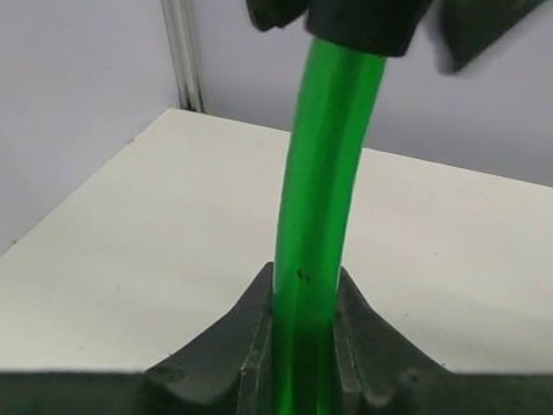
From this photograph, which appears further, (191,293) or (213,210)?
(213,210)

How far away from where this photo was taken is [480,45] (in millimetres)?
61

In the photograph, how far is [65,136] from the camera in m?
0.67

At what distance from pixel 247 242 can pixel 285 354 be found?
0.51 meters

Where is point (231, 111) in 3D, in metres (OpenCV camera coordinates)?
(-0.073, -0.157, 0.878)

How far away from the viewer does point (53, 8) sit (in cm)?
60.6

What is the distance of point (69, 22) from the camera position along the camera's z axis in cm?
63.1

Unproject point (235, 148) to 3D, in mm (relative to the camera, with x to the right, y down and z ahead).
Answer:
(-57, -84, 755)

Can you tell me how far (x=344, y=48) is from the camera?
0.08m

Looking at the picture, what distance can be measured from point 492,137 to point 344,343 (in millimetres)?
691

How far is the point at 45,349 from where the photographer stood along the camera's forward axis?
517 mm

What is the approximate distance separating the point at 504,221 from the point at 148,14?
1.826ft

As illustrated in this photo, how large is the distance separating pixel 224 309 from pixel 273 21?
0.48m

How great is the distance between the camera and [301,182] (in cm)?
8.9

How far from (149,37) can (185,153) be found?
0.18 m

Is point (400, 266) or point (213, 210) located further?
point (213, 210)

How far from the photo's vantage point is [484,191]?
652mm

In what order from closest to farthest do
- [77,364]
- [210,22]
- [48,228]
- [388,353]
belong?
[388,353] < [77,364] < [48,228] < [210,22]

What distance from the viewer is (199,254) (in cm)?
60.2

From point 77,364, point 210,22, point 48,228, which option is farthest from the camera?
point 210,22

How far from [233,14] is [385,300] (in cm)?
47.3

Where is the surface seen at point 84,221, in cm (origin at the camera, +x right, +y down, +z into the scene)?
(-23.1, 1.7, 65.5)
